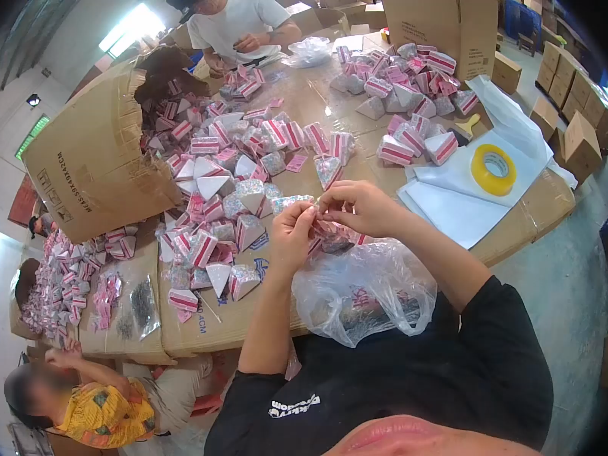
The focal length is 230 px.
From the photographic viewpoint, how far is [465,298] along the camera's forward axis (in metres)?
0.310

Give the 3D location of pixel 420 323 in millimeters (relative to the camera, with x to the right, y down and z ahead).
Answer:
(190, 148, 319)

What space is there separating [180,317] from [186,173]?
0.421 m

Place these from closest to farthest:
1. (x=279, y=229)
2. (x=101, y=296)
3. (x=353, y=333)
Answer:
(x=279, y=229)
(x=353, y=333)
(x=101, y=296)

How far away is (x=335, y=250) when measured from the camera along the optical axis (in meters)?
0.508

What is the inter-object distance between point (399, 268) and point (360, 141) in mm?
415

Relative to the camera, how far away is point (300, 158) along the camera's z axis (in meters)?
0.668

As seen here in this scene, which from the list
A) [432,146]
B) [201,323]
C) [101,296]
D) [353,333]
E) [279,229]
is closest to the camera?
[279,229]

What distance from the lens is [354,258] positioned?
40.3 cm

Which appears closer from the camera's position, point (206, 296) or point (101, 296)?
point (206, 296)

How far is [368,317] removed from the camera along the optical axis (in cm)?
41.4

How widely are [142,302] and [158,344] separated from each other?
17.2 cm

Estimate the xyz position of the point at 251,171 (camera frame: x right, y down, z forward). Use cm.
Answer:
(-14.0, -15.3, 60.5)

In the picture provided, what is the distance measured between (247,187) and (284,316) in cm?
32.4

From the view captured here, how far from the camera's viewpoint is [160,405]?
0.597 meters

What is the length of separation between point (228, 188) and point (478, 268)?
0.618m

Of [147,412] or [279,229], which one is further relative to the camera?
[147,412]

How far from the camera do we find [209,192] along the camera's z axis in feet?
1.855

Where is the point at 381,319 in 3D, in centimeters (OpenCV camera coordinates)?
(15.0, 17.2, 40.6)

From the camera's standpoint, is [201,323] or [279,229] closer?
[279,229]

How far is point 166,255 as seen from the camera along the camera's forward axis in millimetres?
625

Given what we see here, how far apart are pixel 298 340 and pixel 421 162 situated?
0.634m

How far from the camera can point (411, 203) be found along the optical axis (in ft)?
1.670
